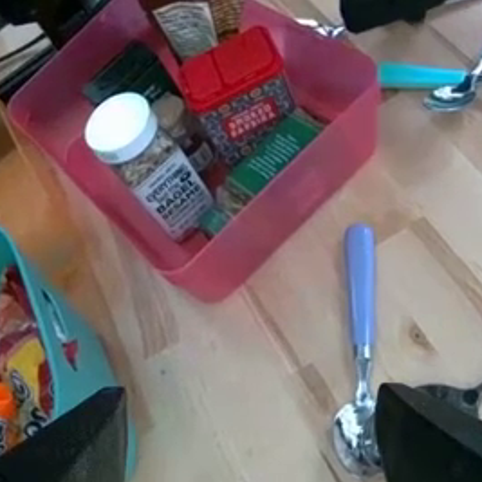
Let me know the length of the white-capped jar located at <132, 147>. (in mm) Answer: About 98 mm.
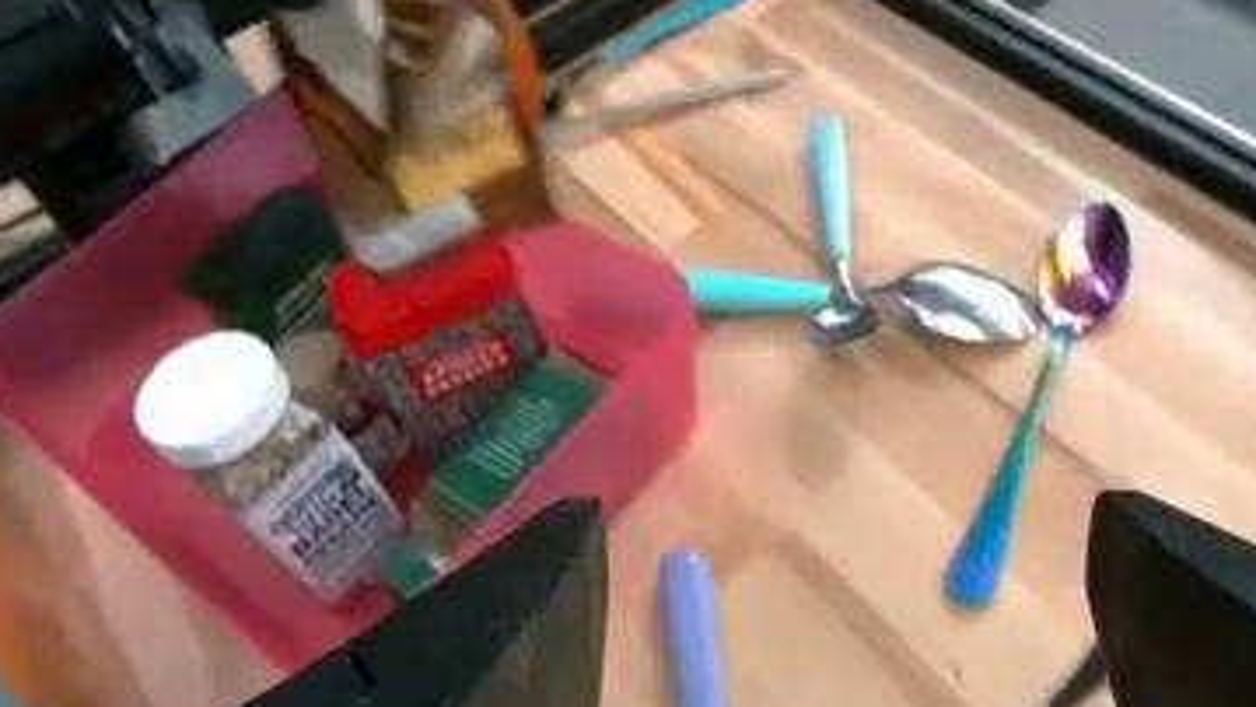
Let me know the length of the white-capped spice jar. (in mm) Answer: About 100 mm.
